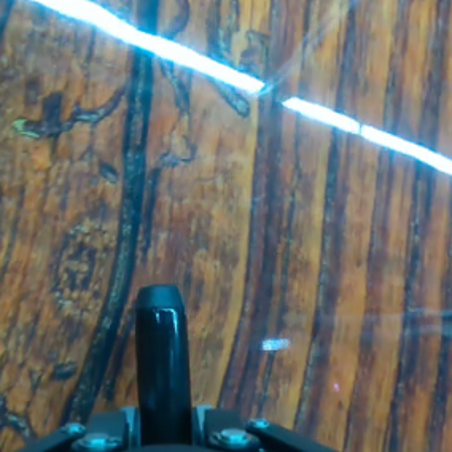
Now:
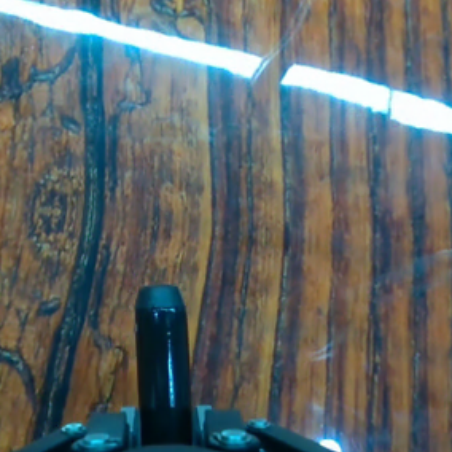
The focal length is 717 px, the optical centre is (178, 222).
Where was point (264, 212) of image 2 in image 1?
[297, 293]
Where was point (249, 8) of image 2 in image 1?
[306, 71]
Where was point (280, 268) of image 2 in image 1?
[306, 355]
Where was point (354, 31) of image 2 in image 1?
[409, 111]
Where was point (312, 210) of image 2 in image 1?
[345, 297]
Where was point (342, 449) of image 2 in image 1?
out of view
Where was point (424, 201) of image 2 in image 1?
out of view
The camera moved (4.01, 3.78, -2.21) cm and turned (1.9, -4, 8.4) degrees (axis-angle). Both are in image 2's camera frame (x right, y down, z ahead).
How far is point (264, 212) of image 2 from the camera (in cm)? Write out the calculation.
Same point in image 1: (297, 293)
Lens distortion: small
Corrected for the turn = (297, 293) rotated by (-1.9, 4, -8.4) degrees = (361, 296)
Shift in x = 361 - 264 = 97 px
Pixels from centre = 361 - 178 = 183 px
Depth = (focal length · move right - pixels from centre · move ahead) / shift = (717 · 4.01 - 183 · (-2.21)) / 97 = (2875.17 - (-404.43)) / 97 = 3279.6 / 97 = 33.8 cm
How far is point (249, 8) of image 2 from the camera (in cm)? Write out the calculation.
Same point in image 1: (306, 71)
Lens distortion: small
Corrected for the turn = (306, 71) rotated by (-1.9, 4, -8.4) degrees = (335, 73)
Shift in x = 335 - 249 = 86 px
Pixels from centre = 335 - 178 = 157 px
Depth = (focal length · move right - pixels from centre · move ahead) / shift = (717 · 4.01 - 157 · (-2.21)) / 86 = (2875.17 - (-346.97)) / 86 = 3222.14 / 86 = 37.5 cm
